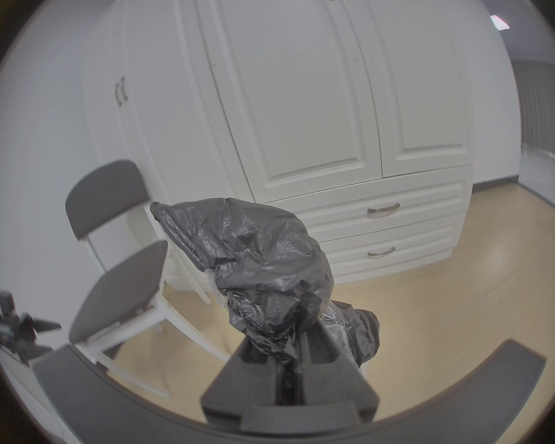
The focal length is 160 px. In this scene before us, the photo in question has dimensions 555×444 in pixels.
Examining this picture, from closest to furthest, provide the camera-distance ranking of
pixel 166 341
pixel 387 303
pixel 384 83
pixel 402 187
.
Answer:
pixel 384 83 < pixel 402 187 < pixel 387 303 < pixel 166 341

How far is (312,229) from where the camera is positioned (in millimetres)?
529

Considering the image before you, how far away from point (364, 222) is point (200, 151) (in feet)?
1.876

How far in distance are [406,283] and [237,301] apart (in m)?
0.760

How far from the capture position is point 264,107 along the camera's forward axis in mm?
367

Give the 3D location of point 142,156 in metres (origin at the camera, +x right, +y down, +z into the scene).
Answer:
(-0.526, -0.246, 0.483)

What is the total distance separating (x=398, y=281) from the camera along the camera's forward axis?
0.553 metres

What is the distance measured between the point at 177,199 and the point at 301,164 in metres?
0.473

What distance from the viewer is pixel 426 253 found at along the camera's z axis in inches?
19.81

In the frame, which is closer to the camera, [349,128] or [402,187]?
[349,128]

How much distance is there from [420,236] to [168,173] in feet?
3.158

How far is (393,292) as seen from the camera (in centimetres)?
52.3

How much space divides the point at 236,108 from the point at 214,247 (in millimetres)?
459

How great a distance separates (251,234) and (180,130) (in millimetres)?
551

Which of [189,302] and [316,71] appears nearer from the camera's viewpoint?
[316,71]

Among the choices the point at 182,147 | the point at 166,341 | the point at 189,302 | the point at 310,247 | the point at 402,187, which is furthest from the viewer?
the point at 189,302

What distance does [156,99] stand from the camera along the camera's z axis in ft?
1.222

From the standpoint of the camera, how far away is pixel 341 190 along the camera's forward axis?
44.5 cm

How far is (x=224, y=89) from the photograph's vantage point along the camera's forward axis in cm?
35.2

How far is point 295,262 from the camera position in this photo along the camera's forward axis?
61 mm

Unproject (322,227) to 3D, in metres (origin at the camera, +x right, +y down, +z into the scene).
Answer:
(0.147, 0.017, 0.518)

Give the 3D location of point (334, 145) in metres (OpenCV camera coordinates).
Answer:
(0.153, -0.207, 0.390)

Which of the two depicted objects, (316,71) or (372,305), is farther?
(372,305)
